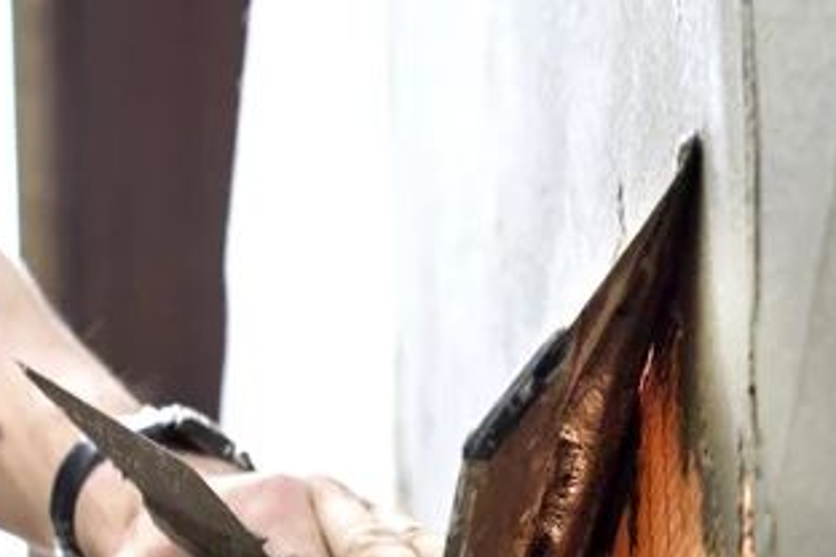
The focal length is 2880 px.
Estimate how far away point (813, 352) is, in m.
0.62
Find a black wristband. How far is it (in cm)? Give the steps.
Pixel: (89, 459)
Edge pixels: (54, 544), (199, 413)
Span in the image = √((199 − 54)² + (544 − 413)²) = 195 px
True span ≈ 6.2 cm
Depth = focal length × true span / span in the image = 2880 × 6.2 / 195 = 91.6 cm
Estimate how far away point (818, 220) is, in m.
0.61
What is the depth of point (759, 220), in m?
0.64
